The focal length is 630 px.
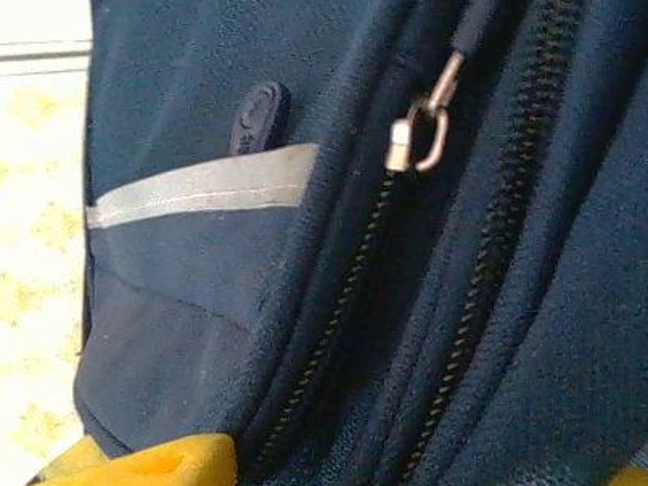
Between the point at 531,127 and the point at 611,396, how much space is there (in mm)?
31

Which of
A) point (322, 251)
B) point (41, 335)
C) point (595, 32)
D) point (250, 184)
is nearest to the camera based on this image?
point (595, 32)

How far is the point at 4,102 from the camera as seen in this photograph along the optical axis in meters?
0.72

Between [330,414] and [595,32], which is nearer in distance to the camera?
[595,32]

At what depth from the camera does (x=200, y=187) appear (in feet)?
0.52

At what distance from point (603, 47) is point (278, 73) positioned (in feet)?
0.27

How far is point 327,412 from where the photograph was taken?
0.317 ft

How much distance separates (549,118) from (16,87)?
30.64 inches

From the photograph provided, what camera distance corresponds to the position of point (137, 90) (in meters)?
0.21

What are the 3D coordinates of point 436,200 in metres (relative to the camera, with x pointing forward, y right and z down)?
(0.087, 0.016, -0.006)

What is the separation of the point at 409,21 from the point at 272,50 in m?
0.06

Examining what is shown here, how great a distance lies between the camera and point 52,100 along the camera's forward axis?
0.74 meters

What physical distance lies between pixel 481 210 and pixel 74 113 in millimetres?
760

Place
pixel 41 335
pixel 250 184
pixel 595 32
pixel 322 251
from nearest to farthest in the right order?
pixel 595 32
pixel 322 251
pixel 250 184
pixel 41 335

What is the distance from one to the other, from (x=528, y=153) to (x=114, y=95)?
195 mm

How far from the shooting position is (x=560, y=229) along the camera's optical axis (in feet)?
0.22

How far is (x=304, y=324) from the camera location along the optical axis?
0.299ft

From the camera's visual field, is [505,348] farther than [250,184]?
No

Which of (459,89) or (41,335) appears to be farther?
(41,335)

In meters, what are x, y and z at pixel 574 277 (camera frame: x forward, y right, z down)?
(0.065, 0.027, 0.004)

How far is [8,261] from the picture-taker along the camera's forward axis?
70.1cm

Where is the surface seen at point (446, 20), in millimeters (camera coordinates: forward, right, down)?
(84, 17, -31)

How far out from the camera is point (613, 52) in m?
0.07
